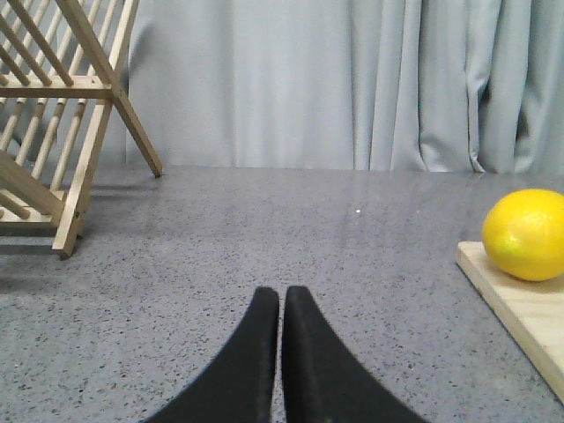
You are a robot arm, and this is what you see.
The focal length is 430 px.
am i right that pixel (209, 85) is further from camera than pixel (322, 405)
Yep
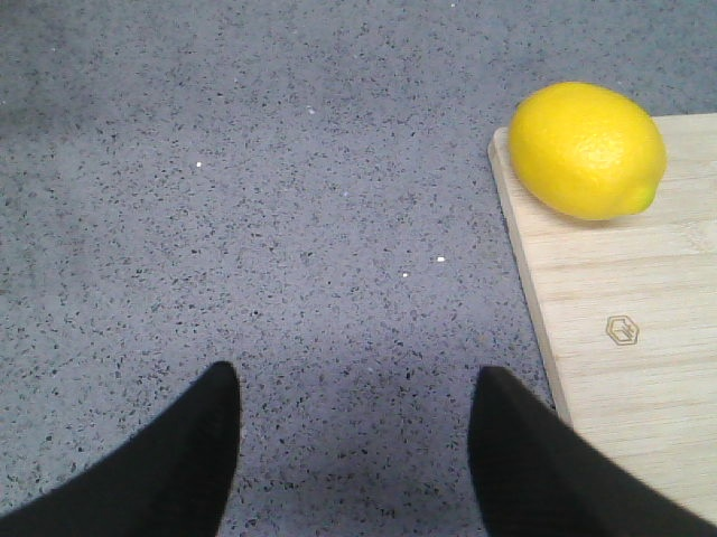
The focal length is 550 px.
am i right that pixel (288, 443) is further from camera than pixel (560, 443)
Yep
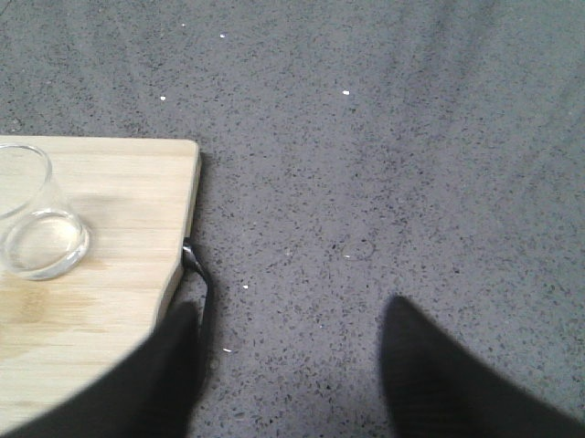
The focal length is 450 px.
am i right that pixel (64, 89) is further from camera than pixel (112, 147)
Yep
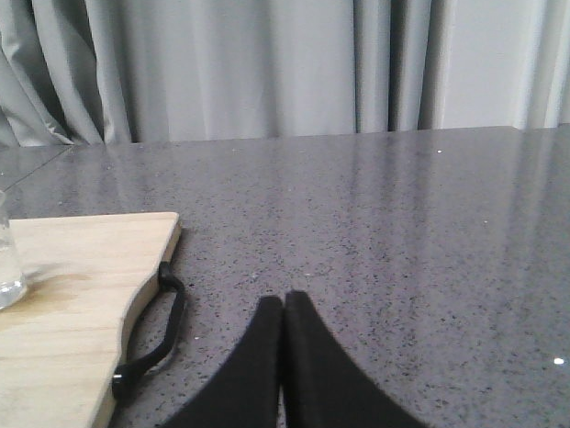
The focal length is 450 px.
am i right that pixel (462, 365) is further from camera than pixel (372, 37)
Nope
